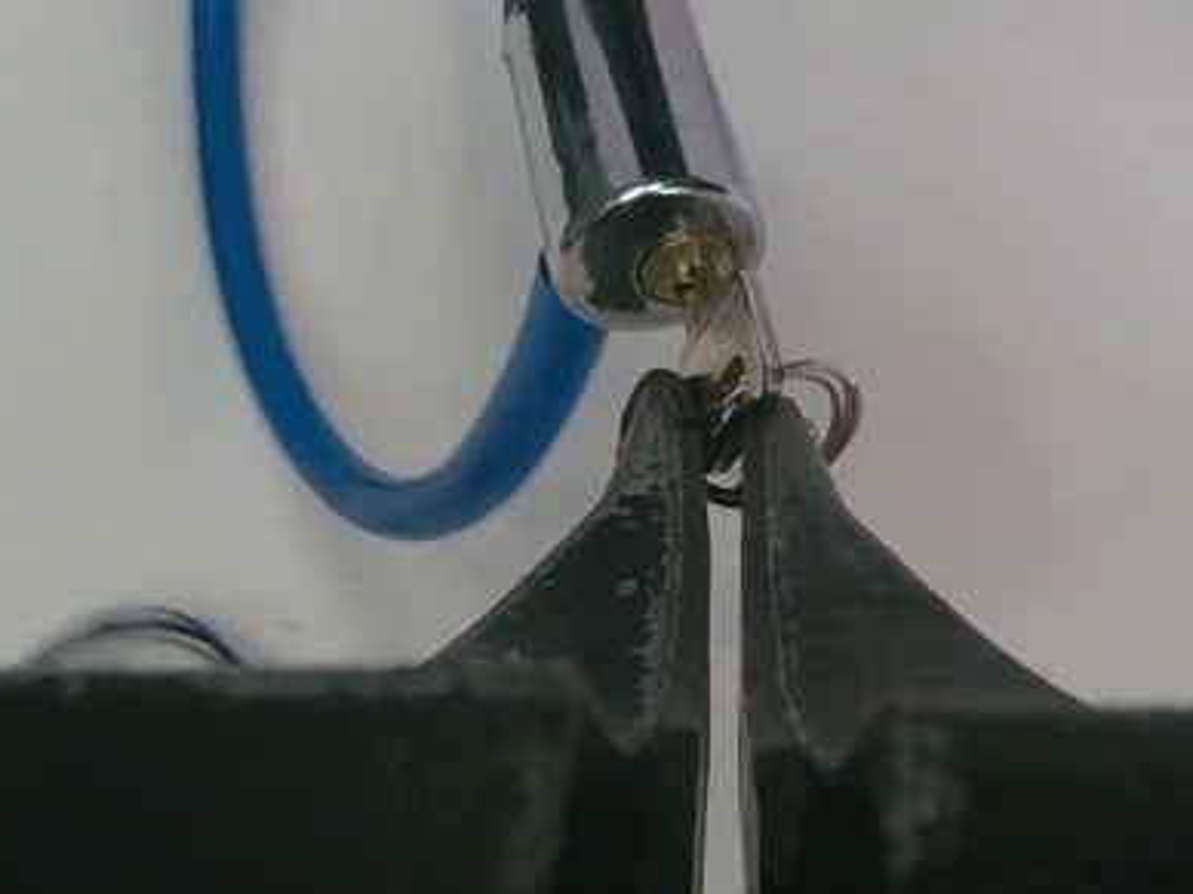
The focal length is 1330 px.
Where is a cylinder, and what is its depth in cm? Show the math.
Position in the image: (647, 201)
Edge pixels: (533, 175), (722, 110)
Size in pixels = √((722 - 533)² + (175 - 110)²) = 200 px
Physical size ≈ 2.3 cm
Distance from the camera = focal length · physical size / size in pixels = 1330 · 2.3 / 200 = 15.3 cm
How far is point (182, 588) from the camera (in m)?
0.276
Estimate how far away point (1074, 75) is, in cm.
61.4
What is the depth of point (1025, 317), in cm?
51.6
